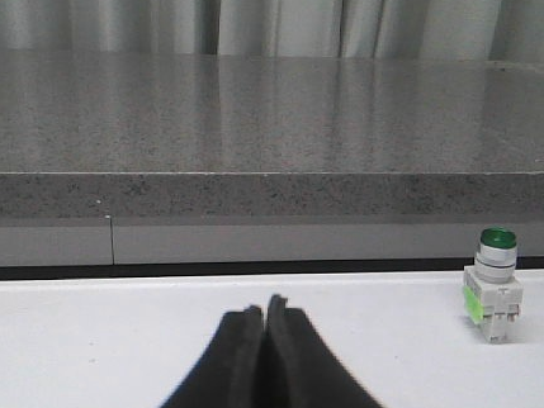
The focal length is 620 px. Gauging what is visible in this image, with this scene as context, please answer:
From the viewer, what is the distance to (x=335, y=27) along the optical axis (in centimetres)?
110.7

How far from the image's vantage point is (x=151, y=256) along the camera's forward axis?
53.7 centimetres

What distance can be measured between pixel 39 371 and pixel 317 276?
0.785 ft

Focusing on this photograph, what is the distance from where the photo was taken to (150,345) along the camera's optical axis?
441 mm

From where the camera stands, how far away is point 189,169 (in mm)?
505

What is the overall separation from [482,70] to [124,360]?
83.6cm

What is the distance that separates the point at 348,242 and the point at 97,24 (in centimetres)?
73.8

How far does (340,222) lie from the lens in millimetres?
544

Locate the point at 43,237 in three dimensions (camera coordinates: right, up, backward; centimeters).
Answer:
(-19.0, -2.8, -51.7)

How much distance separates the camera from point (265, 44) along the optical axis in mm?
1136

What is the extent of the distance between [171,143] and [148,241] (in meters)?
0.099

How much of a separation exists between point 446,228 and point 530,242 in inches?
3.28

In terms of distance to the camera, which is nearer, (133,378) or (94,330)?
(133,378)

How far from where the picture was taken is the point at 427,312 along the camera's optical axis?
0.495 m

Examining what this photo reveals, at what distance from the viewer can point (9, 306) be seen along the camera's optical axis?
481mm

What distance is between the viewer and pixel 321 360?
0.096 m

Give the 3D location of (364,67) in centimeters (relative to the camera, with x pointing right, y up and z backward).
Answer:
(15.3, 22.5, -103.1)

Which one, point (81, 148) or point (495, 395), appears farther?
point (81, 148)

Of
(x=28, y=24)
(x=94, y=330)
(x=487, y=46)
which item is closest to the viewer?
(x=94, y=330)

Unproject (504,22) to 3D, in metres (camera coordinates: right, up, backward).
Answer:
(0.437, 0.343, -1.189)

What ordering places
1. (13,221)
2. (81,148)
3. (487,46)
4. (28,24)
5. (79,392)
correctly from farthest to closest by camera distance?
(487,46) > (28,24) > (81,148) > (13,221) > (79,392)

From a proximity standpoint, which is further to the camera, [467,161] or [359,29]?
[359,29]

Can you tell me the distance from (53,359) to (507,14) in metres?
1.075
